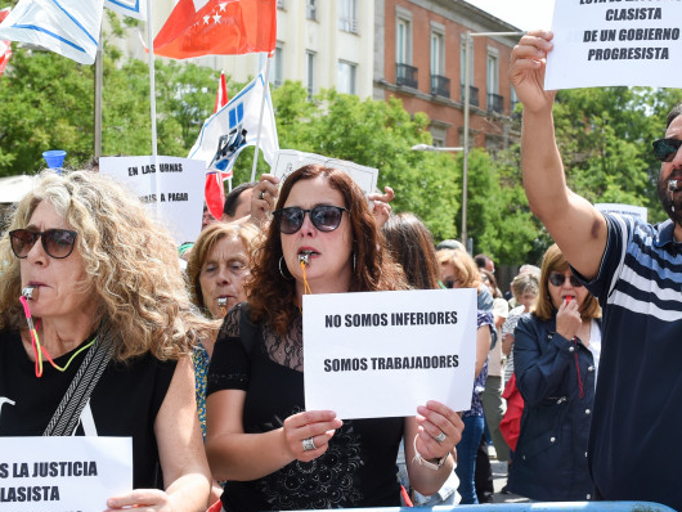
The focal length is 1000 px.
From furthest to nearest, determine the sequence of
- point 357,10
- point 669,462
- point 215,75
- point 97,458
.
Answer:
point 357,10
point 215,75
point 669,462
point 97,458

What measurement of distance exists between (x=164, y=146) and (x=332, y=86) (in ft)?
41.5

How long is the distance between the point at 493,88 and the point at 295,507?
1921 inches

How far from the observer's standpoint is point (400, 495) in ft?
10.0

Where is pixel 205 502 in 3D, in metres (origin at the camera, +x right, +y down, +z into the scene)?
(-0.34, 0.61, 2.49)

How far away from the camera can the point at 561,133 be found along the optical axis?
39857 millimetres

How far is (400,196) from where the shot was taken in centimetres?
2916

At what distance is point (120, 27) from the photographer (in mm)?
20212

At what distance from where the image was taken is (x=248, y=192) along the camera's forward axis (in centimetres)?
598

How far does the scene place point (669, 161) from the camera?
2923mm

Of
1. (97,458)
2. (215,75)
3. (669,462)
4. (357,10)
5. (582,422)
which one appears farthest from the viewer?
(357,10)

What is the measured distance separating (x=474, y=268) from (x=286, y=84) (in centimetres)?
2276

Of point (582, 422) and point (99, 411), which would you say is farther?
point (582, 422)

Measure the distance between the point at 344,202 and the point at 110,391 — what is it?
0.88 meters

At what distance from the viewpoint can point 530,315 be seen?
5.35 meters

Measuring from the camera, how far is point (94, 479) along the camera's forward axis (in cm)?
227

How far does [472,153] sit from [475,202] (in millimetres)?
2408

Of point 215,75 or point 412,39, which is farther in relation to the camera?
point 412,39

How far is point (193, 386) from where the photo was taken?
2641mm

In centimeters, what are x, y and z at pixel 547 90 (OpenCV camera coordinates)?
(61, -49, 293)

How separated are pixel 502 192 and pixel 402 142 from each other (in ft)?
34.9

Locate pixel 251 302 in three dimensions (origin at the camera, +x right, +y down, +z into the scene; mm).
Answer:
(-263, 139, 2967)

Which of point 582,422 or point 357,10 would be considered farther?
point 357,10
